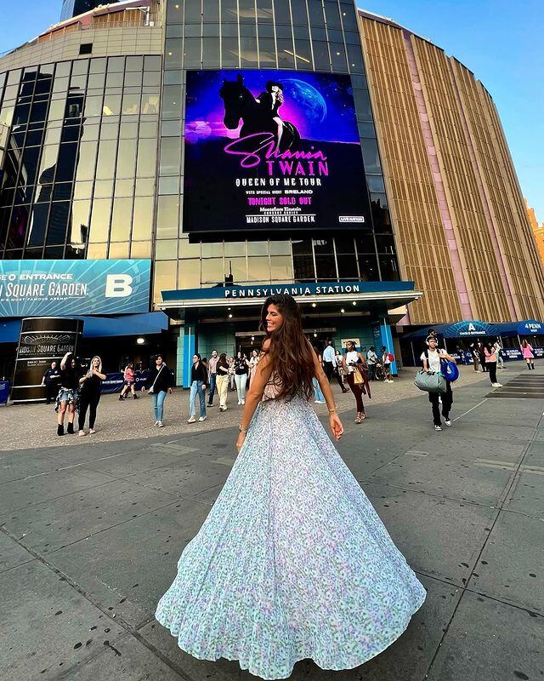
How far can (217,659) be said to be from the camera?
4.14 feet

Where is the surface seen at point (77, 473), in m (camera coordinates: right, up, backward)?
(-2.84, -1.94, -4.25)

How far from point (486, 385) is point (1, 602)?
1450 centimetres

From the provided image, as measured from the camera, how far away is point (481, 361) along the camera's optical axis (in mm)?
17609

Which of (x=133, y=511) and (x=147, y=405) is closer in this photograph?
(x=133, y=511)

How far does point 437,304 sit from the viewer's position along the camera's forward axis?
89.9 feet

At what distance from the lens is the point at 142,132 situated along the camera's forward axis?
25.1m

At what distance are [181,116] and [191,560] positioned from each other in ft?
103

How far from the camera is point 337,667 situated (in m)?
1.19

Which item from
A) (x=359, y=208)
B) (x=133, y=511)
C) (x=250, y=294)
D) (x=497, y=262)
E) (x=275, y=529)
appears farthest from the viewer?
(x=497, y=262)

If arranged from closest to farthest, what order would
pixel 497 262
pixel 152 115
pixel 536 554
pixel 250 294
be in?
pixel 536 554 → pixel 250 294 → pixel 152 115 → pixel 497 262

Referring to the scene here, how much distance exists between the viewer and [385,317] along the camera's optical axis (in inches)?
766

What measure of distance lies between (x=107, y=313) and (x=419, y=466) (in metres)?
21.4

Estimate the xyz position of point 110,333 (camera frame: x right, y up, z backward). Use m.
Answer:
(-10.88, 0.49, -19.55)

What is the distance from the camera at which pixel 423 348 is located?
25828mm

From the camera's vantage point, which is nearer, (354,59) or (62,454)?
(62,454)

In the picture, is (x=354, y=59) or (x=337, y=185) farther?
(x=354, y=59)

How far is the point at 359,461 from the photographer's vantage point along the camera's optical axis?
4203 millimetres

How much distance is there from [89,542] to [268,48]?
116ft

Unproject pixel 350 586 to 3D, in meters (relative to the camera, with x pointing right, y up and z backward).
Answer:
(0.36, -1.13, -1.34)

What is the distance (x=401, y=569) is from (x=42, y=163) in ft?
118

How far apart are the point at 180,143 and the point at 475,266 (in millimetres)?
30249

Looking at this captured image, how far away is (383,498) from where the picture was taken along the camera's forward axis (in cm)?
306
